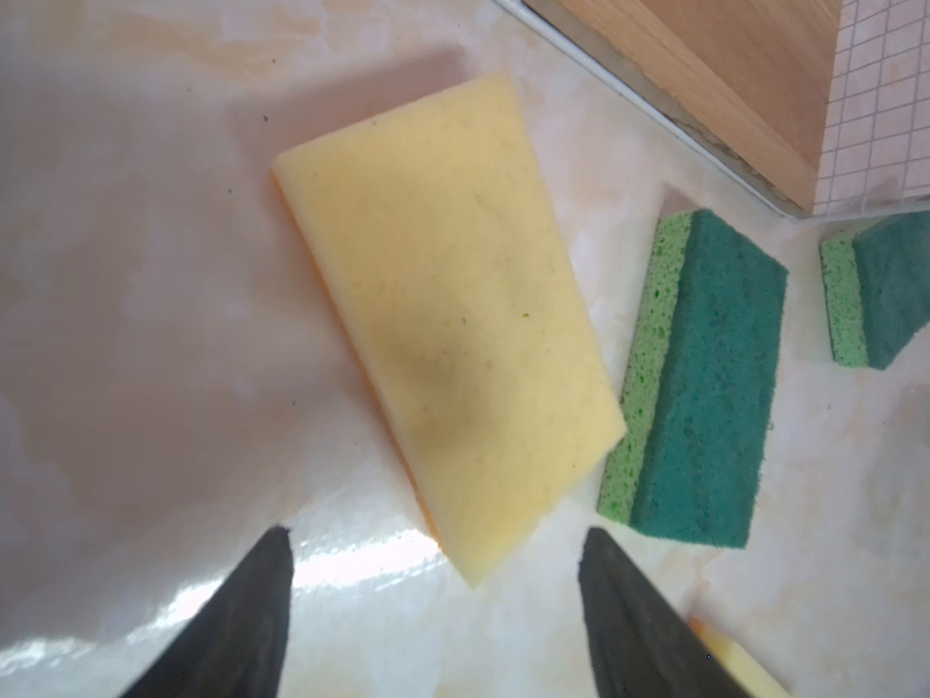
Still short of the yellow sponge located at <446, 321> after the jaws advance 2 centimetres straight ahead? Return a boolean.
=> True
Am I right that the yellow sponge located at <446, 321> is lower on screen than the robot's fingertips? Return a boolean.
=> False
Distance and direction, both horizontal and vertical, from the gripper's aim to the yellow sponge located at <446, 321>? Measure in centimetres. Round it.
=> Right 1 centimetre, up 3 centimetres
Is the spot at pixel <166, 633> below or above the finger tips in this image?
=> Below
